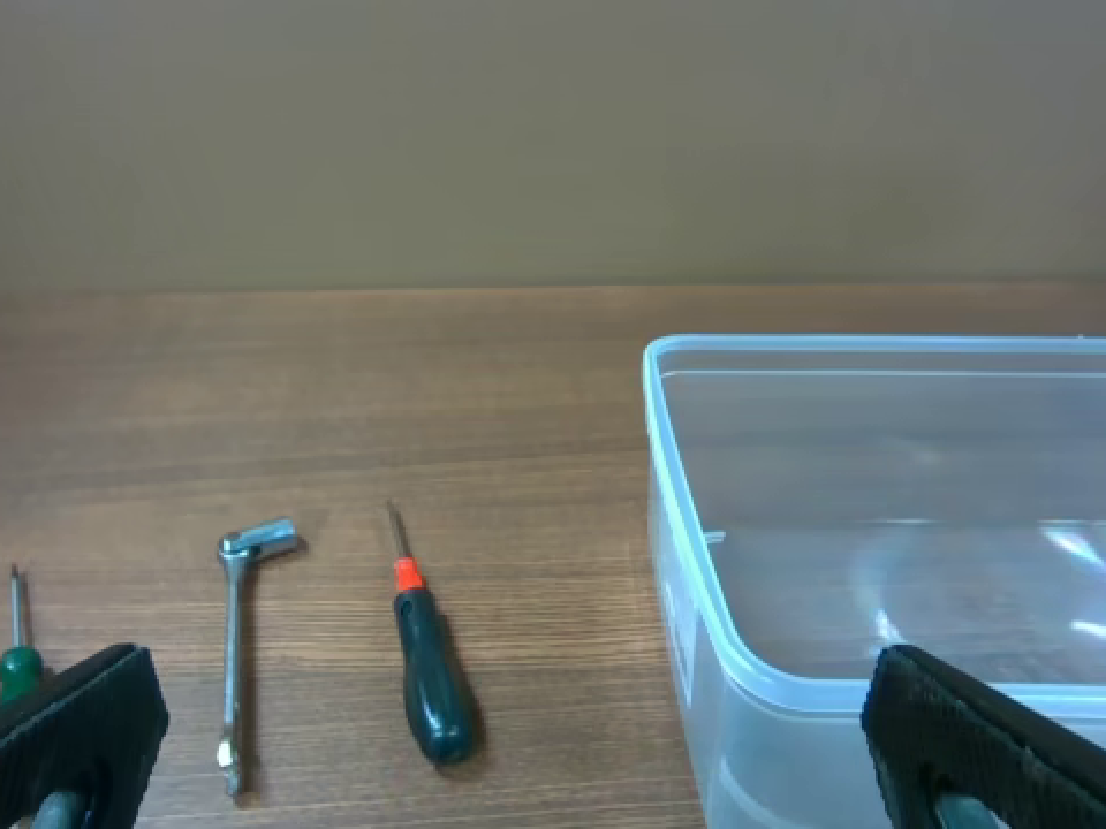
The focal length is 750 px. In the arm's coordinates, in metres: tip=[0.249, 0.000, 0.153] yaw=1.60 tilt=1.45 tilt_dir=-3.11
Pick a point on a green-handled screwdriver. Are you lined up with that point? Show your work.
Green-handled screwdriver: pixel (19, 666)
Going straight down, the gripper lands: below the picture
Error right in the picture ≈ -0.191 m
Error up in the picture ≈ 0.124 m
Picture right, in the arm's axes = (cos(yaw), sin(yaw)) = (cos(1.60), sin(1.60)) = (-0.029, 1.000)
Picture up, in the arm's axes = (-sin(yaw), cos(yaw)) = (-1.000, -0.029)
Move = error right · picture right + error up · picture up = -0.191 · (-0.029, 1.000) + 0.124 · (-1.000, -0.029) = (-0.118, -0.195) m
Goal = tip + move = (0.249, 0.000) + (-0.118, -0.195) = (0.131, -0.195) m
Length of the move = √((-0.118)² + (-0.195)²) = 0.228 m
Lined up (within 0.02 m)? 0.228 ≥ 0.02, so no
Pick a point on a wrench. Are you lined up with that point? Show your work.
Wrench: pixel (259, 542)
Going straight down, the gripper lands: below the picture
Error right in the picture ≈ -0.122 m
Error up in the picture ≈ 0.199 m
Picture right, in the arm's axes = (cos(yaw), sin(yaw)) = (cos(1.60), sin(1.60)) = (-0.029, 1.000)
Picture up, in the arm's axes = (-sin(yaw), cos(yaw)) = (-1.000, -0.029)
Move = error right · picture right + error up · picture up = -0.122 · (-0.029, 1.000) + 0.199 · (-1.000, -0.029) = (-0.195, -0.128) m
Goal = tip + move = (0.249, 0.000) + (-0.195, -0.128) = (0.054, -0.128) m
Length of the move = √((-0.195)² + (-0.128)²) = 0.233 m
Lined up (within 0.02 m)? 0.233 ≥ 0.02, so no
